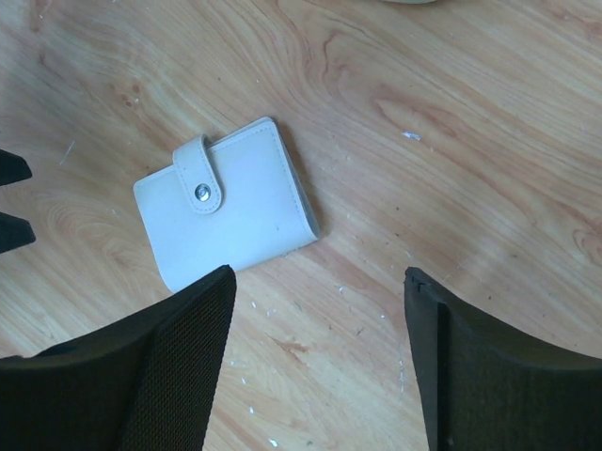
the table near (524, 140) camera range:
19.8 centimeters
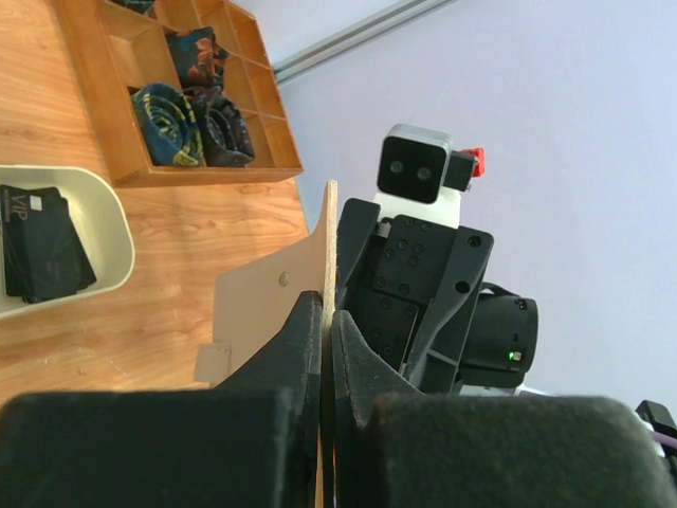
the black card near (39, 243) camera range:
34.7 centimeters
